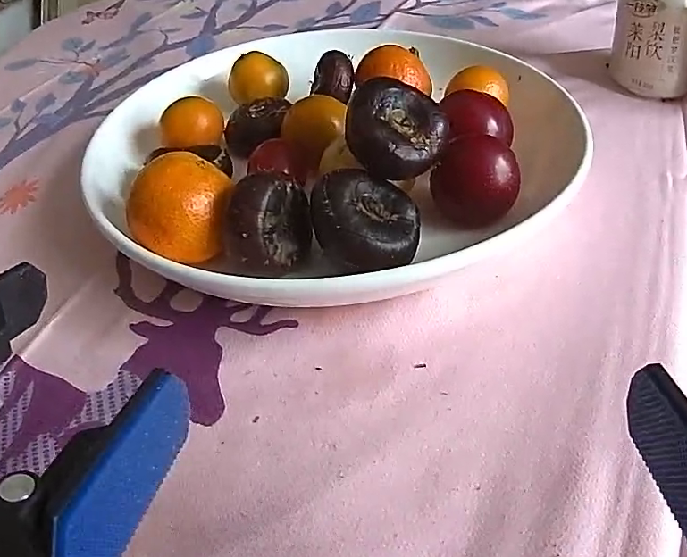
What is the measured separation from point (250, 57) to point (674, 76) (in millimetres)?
287

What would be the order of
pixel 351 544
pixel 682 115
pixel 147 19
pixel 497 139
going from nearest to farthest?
1. pixel 351 544
2. pixel 497 139
3. pixel 682 115
4. pixel 147 19

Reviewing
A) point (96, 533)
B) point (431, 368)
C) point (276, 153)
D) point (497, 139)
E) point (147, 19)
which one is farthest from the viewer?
point (147, 19)

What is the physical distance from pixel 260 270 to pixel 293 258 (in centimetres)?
1.4

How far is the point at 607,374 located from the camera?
17.9 centimetres

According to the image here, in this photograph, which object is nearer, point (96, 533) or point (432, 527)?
point (96, 533)

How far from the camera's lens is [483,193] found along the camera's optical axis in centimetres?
21.6

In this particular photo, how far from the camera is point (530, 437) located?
16.8cm

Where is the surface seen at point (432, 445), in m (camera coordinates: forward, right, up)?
(0.171, 0.028, -0.055)

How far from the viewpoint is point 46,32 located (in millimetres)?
536

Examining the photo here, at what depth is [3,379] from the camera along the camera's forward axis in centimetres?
19.9

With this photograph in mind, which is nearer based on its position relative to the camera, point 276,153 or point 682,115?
point 276,153

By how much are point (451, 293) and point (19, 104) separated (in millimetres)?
402

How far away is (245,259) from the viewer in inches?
7.92

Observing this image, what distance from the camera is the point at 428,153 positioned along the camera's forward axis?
21.1 centimetres

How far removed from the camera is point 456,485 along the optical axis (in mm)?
160

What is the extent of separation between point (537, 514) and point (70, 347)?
0.187 meters

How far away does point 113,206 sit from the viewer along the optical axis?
0.769ft

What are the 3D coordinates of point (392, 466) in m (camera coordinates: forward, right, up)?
(0.167, 0.014, -0.060)

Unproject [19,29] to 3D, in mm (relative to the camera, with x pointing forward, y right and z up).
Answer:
(1254, -951, 663)

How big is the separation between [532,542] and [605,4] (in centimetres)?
53.1

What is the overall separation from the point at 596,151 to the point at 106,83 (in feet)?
1.231
